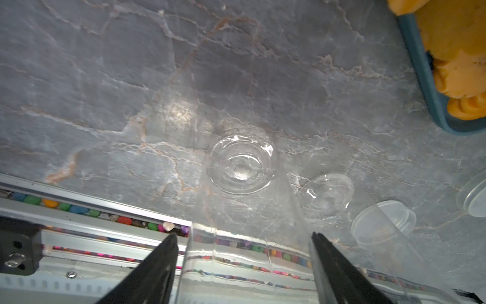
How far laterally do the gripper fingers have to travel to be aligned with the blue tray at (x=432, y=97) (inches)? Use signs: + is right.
4.9
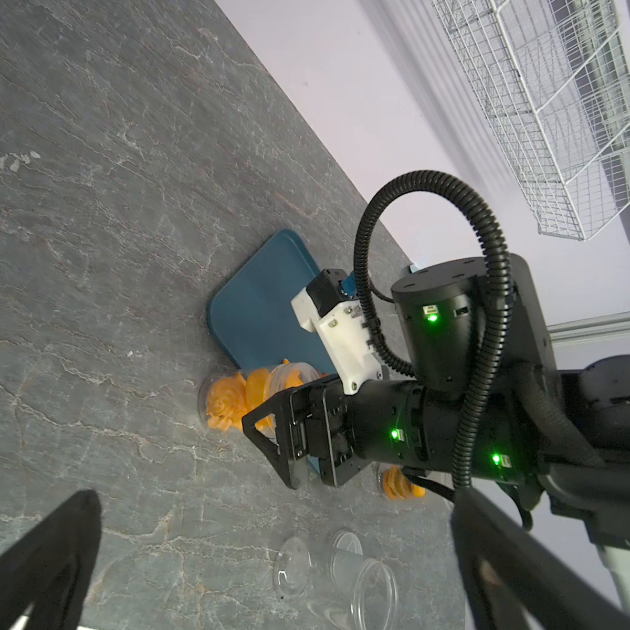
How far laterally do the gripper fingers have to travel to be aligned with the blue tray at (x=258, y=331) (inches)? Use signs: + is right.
-0.4
